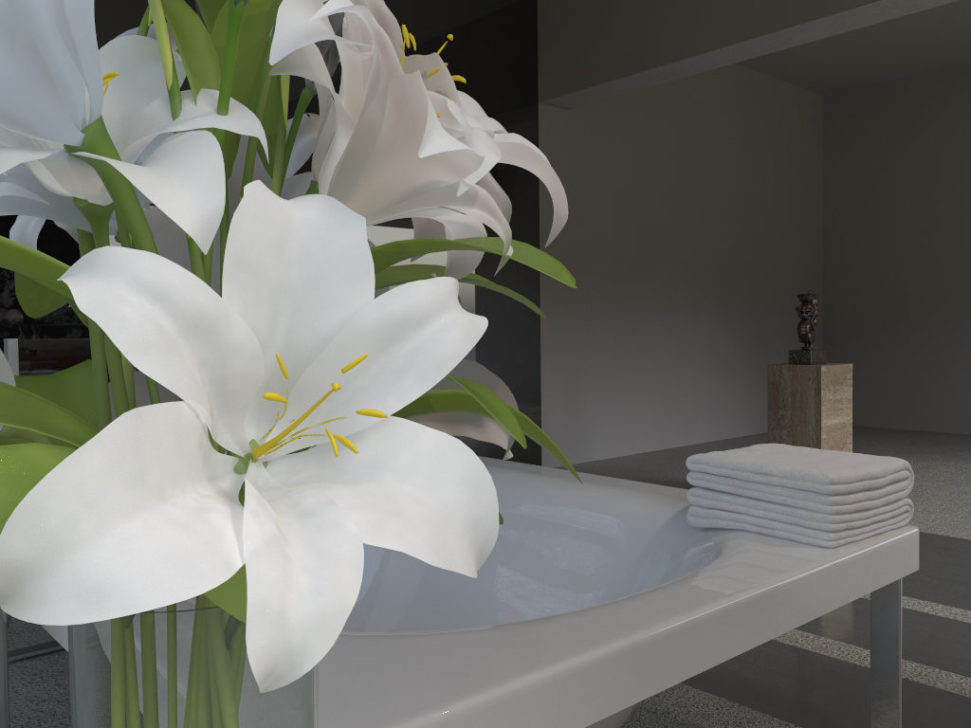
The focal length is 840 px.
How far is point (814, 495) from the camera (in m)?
1.575
